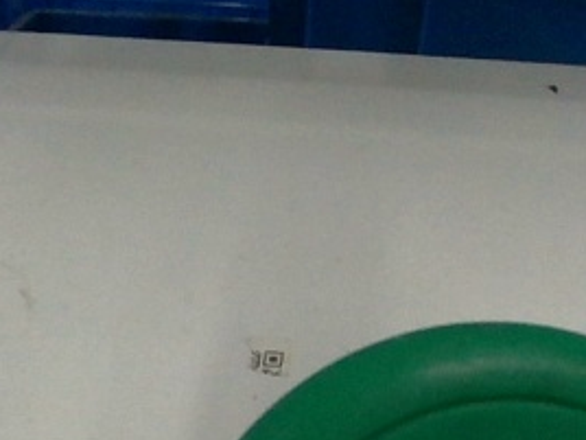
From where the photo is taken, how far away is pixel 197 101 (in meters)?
0.497

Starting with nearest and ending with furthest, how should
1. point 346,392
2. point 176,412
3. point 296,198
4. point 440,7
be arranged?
point 346,392
point 176,412
point 296,198
point 440,7

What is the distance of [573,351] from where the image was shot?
65mm

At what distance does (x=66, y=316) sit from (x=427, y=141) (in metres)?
0.206

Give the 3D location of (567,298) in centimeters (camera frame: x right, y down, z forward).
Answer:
(12.1, 3.5, 38.1)

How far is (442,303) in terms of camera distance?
1.250 ft

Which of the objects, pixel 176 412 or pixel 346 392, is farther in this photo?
pixel 176 412

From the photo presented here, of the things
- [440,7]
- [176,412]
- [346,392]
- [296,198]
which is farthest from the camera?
[440,7]

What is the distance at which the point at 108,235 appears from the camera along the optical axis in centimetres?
42.0

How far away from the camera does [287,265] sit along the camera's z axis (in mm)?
401

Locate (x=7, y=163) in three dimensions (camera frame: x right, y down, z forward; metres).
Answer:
(-0.145, -0.028, 0.463)

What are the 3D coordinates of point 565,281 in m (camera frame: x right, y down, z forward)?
(0.123, 0.028, 0.390)

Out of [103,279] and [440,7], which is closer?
[103,279]

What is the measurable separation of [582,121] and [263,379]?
0.239 meters

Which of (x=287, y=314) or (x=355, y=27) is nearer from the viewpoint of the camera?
(x=287, y=314)

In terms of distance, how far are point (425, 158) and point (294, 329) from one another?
0.436ft

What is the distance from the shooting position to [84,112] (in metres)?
0.494

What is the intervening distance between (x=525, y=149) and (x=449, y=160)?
0.136 feet

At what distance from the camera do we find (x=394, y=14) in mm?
780

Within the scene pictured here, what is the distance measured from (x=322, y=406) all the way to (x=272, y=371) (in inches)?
11.52

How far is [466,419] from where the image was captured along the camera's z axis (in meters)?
0.063

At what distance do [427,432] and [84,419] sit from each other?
0.976ft

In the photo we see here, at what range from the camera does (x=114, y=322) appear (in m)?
0.378
